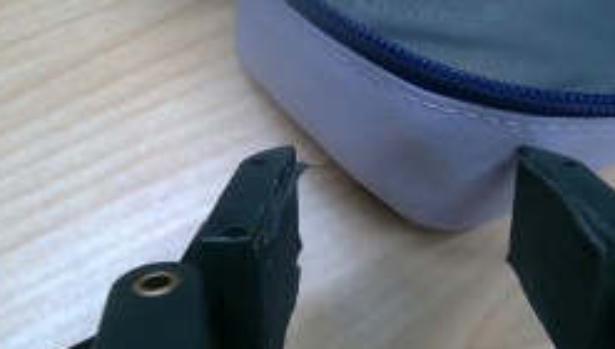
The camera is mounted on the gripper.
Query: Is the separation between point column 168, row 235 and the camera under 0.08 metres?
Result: No.
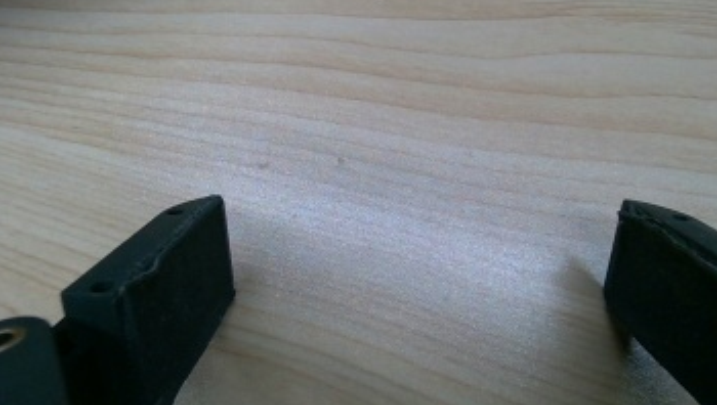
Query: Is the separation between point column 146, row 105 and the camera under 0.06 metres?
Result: No.
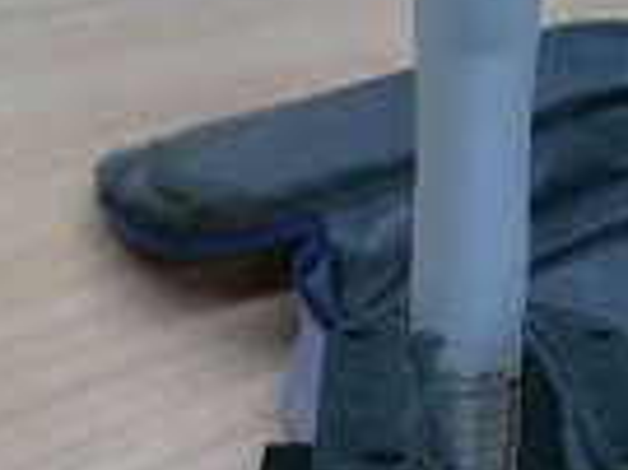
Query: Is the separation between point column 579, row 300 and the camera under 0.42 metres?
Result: Yes.
